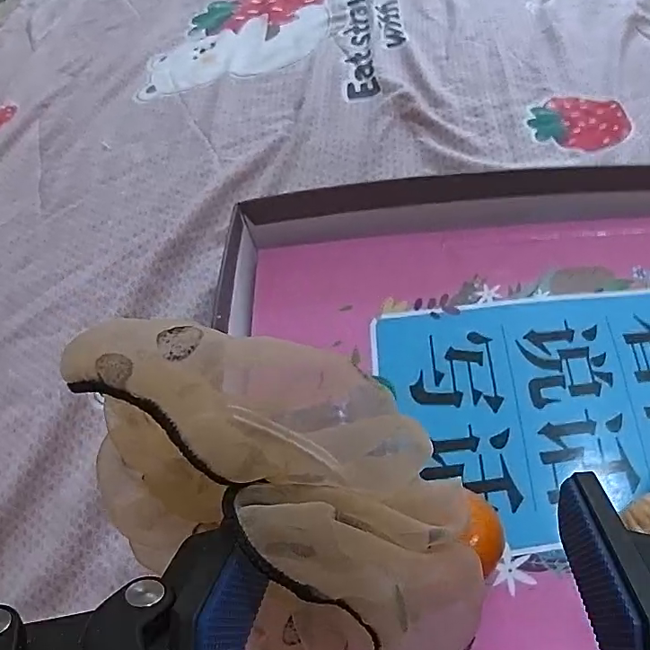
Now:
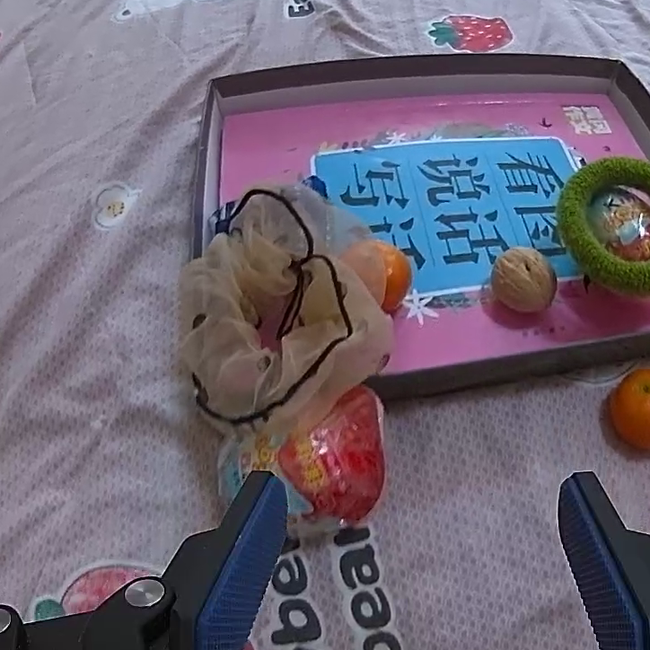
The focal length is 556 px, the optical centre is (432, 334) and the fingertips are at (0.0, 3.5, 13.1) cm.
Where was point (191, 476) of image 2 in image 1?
out of view
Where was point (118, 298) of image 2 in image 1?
[118, 518]
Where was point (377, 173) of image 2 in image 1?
[461, 353]
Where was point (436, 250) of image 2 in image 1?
[539, 482]
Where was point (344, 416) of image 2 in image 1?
out of view
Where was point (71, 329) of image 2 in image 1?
[65, 552]
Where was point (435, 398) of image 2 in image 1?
out of view
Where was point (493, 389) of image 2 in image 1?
out of view
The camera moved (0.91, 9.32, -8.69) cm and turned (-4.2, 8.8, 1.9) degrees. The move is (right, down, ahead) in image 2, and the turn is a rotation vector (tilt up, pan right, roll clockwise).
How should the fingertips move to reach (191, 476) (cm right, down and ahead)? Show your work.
Same point in image 1: out of view, so can't triangulate
Depth ≈ 24.6 cm
Right of the camera ≈ -11.7 cm
Down from the camera ≈ 6.9 cm
From the fingertips = (right, down, depth) − fingertips = (-11.7, 6.9, 24.6) − (0.0, 3.5, 13.1) = (-11.7, 3.4, 11.5) cm
Is that point where the fingertips would close? no
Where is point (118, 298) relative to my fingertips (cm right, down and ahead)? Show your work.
Same point in image 1: (118, 518)
Lens distortion: too large to triangulate
Depth ≈ 28.0 cm
Right of the camera ≈ -17.9 cm
Down from the camera ≈ -2.1 cm
From the fingertips = (right, down, depth) − fingertips = (-17.9, -2.1, 28.0) − (0.0, 3.5, 13.1) = (-17.9, -5.6, 14.9) cm
Is that point where the fingertips would close? no
